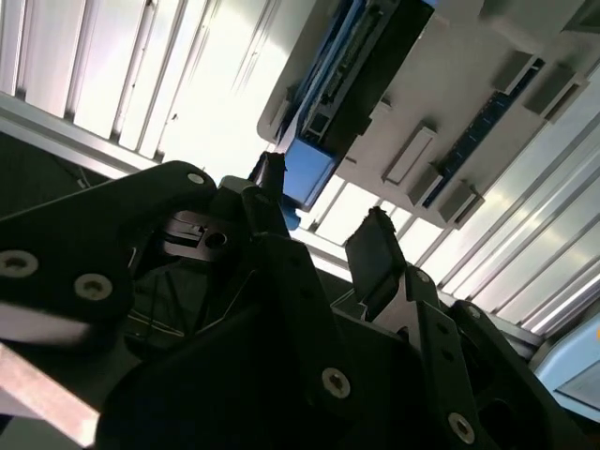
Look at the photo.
pixel column 188, row 362 distance to camera = 6.5 cm
the disk at column 361, row 66 or pixel column 302, row 15 farther away = pixel column 302, row 15
pixel column 56, row 25 range from camera = 28.0 cm
the holder at column 487, row 94 observed depth = 29.4 cm
